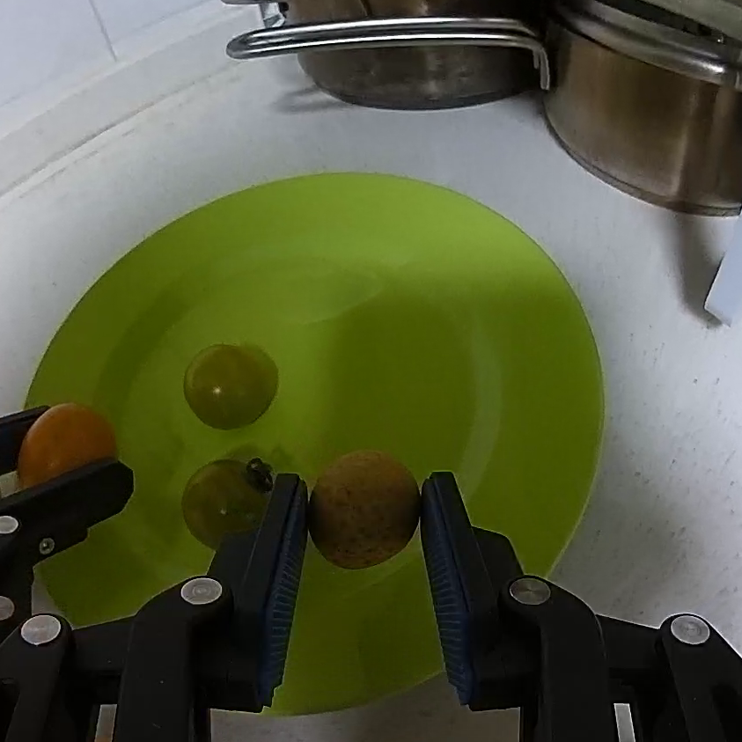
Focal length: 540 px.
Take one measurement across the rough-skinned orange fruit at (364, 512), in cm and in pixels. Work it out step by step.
True span ≈ 2.7 cm
Endpoints: (364, 450), (364, 569)
Apparent span = 569 - 450 = 119 px
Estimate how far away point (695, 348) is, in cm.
18.3
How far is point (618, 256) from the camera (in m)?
0.217
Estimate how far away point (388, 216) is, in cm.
22.9
